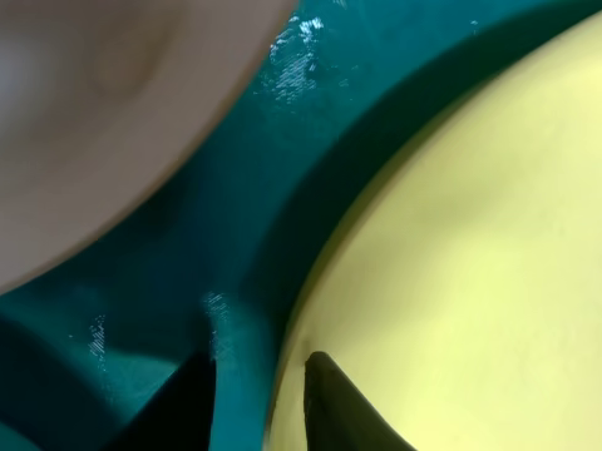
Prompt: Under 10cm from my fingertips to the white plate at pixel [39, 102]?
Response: Yes

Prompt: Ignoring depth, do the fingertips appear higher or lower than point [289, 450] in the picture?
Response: Higher

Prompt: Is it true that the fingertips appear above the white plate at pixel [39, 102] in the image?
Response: No

